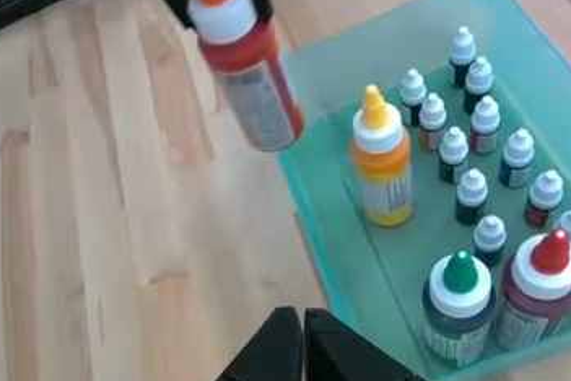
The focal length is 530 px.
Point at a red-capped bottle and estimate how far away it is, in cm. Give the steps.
Position in the image: (238, 44)
Opposite edges: (210, 66), (274, 33)
Size in the image = sqrt((274 - 210)^2 + (66 - 33)^2) = 72 px
Actual size ≈ 3.2 cm
Depth = focal length * actual size / size in the image = 530 * 3.2 / 72 = 23.6 cm
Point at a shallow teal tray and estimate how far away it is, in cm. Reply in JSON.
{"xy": [376, 259], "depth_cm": 36.7}
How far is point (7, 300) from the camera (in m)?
0.446
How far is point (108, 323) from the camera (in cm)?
40.7
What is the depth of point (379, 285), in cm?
35.7
